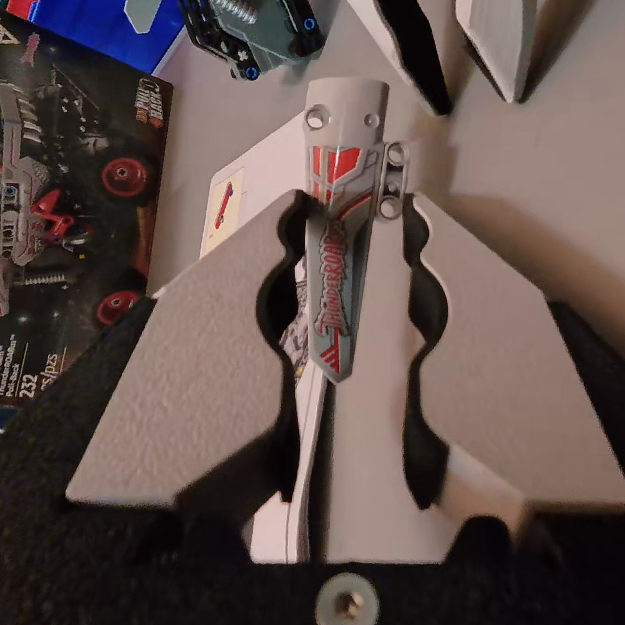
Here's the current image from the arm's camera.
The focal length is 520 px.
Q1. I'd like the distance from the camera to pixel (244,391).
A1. about 8.0 cm

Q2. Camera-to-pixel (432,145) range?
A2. about 15.9 cm

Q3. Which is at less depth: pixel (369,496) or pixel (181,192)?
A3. pixel (369,496)

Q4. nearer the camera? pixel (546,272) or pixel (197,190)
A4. pixel (546,272)

